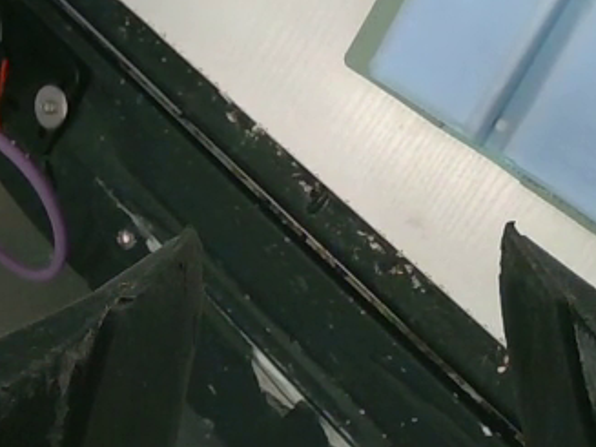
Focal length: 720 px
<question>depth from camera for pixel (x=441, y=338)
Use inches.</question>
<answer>13.3 in</answer>
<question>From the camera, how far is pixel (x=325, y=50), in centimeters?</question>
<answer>35.5 cm</answer>
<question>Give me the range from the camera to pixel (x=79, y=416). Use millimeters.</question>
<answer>93 mm</answer>
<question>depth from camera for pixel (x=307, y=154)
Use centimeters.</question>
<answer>36.6 cm</answer>
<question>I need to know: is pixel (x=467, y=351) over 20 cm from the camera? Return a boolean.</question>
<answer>True</answer>
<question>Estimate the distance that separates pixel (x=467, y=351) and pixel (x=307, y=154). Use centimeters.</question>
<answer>12.5 cm</answer>
